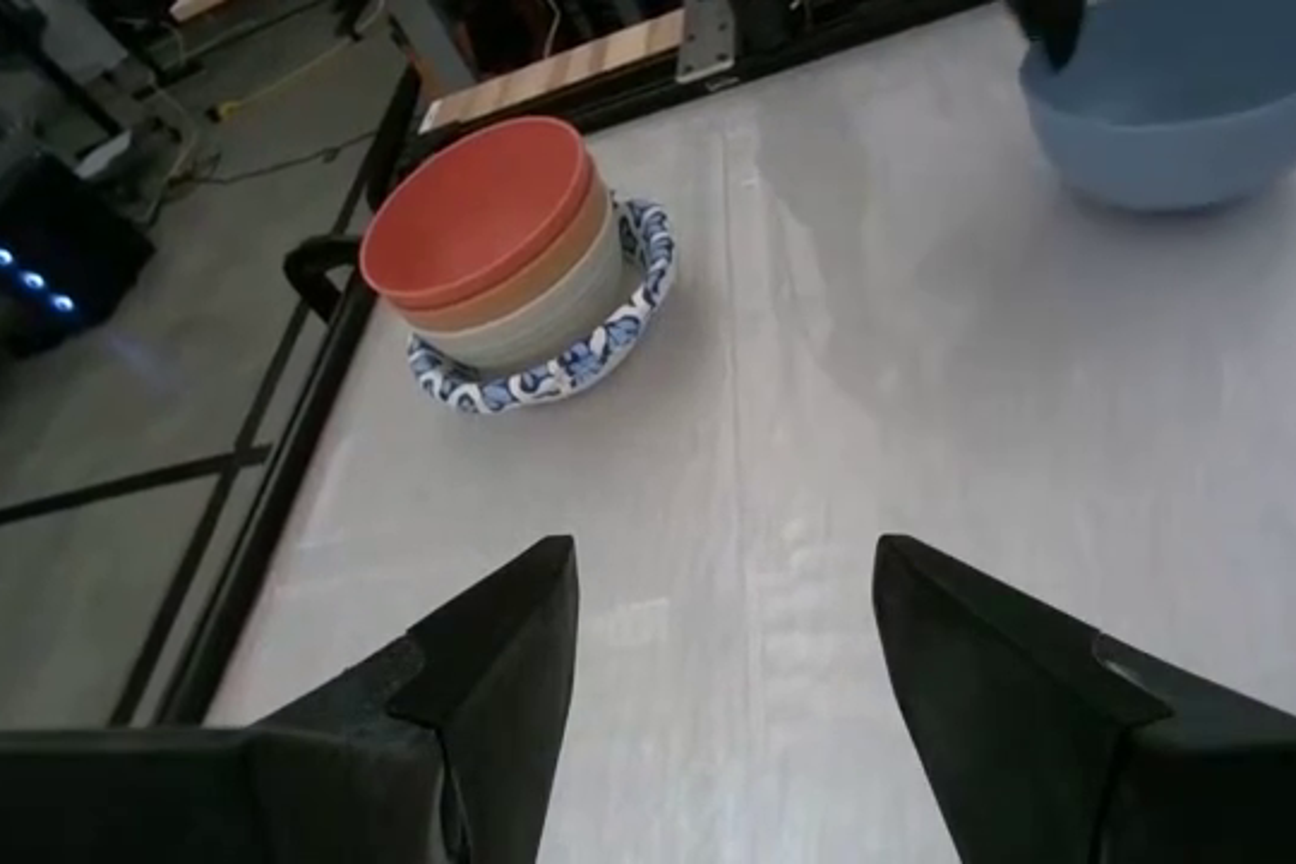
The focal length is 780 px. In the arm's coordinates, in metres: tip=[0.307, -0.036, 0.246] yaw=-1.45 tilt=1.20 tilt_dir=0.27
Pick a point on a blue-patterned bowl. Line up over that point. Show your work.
Blue-patterned bowl: pixel (478, 394)
Spot straight below the gripper: below the image
Offset right in the image ≈ -0.194 m
Offset up in the image ≈ 0.315 m
Image right, in the arm's axes = (cos(yaw), sin(yaw)) = (cos(-1.45), sin(-1.45)) = (0.121, -0.993)
Image up, in the arm's axes = (-sin(yaw), cos(yaw)) = (0.993, 0.121)
Move = offset right × image right + offset up × image up = -0.194 × (0.121, -0.993) + 0.315 × (0.993, 0.121) = (0.289, 0.231) m
New position = tip + move = (0.307, -0.036) + (0.289, 0.231) = (0.596, 0.195) m
Length of the move = √(0.289² + 0.231²) = 0.370 m
Lined up before moving (within 0.02 m)? 0.370 ≥ 0.02, so no
